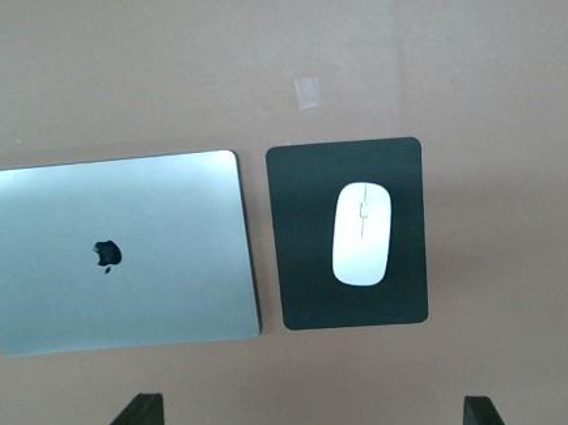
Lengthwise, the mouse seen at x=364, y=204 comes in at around 11.4 cm.
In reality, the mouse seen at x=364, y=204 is 6.0 cm wide.
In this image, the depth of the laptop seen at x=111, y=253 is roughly 55.1 cm.
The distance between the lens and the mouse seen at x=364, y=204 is 53.7 cm.
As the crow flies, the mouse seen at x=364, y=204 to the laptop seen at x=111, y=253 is 28.0 cm.
